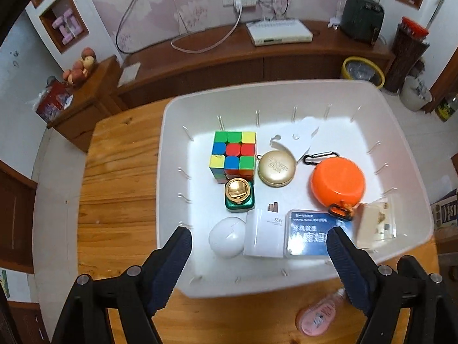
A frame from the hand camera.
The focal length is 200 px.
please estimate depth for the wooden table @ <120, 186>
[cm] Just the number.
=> 28.5
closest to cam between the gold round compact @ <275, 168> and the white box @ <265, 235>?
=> white box
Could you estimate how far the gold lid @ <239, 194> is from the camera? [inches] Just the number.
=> 9.2
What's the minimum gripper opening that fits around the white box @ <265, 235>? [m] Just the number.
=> 0.046
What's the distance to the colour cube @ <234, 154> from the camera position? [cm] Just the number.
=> 23.9
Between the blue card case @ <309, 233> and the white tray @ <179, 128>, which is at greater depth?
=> white tray
